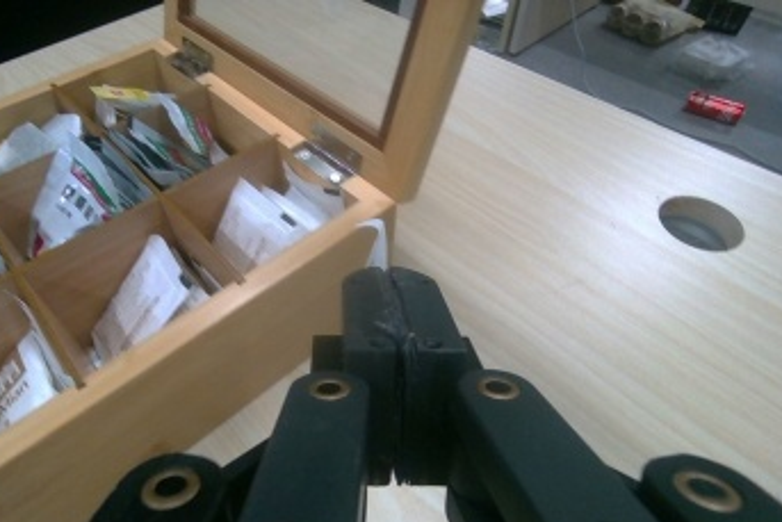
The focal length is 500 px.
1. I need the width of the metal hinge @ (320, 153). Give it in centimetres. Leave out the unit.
1.9
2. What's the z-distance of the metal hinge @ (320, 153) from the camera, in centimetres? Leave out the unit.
25.6
